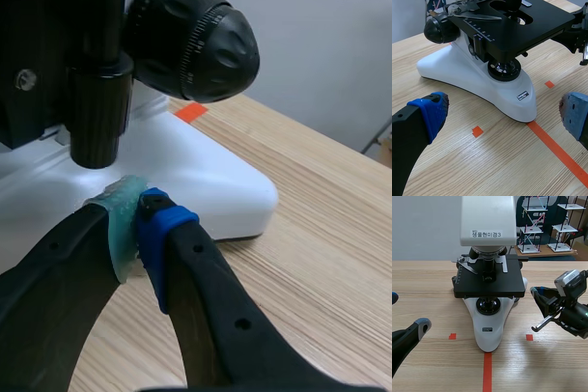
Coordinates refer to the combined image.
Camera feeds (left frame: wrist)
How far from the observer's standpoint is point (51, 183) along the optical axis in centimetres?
18.4

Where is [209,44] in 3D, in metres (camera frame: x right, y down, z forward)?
(0.006, -0.068, 0.169)

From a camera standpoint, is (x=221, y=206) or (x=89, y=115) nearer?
(x=89, y=115)

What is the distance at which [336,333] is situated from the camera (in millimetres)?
235

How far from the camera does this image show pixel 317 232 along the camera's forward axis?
0.293 m

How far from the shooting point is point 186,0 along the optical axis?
169mm

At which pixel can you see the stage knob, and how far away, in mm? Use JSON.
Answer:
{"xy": [97, 111], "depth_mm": 147}

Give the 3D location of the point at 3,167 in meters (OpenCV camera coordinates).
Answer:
(-0.092, -0.014, 0.175)

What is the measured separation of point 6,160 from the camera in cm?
17.8

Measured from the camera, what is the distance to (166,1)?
16.8 centimetres

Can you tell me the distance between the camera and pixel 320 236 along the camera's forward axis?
291 mm

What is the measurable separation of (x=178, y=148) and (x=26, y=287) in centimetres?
17.4

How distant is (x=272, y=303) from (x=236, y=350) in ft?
0.615

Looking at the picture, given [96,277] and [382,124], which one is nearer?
[96,277]

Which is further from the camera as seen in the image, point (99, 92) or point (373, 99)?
point (373, 99)

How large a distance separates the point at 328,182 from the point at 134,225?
25.9cm

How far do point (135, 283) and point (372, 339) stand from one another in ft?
0.491

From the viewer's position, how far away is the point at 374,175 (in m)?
0.364
